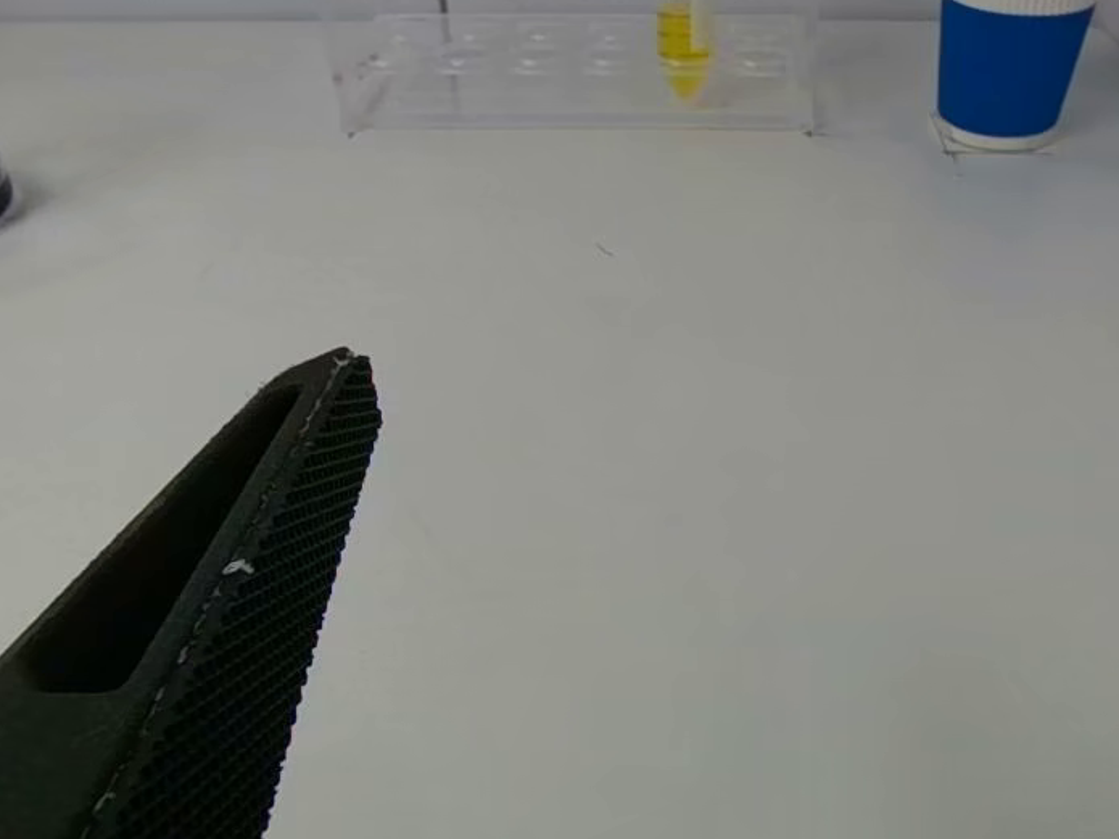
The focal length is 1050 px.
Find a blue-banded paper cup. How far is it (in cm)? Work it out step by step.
Pixel: (1015, 2)
Edge pixels: (941, 30), (1084, 37)
Apparent size = √((1084 − 941)² + (37 − 30)²) = 143 px
True size ≈ 6.3 cm
Depth = focal length × true size ÷ apparent size = 1050 × 6.3 ÷ 143 = 46.3 cm
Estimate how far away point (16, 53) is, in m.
0.62
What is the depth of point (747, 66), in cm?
53.2
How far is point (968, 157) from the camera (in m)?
0.50
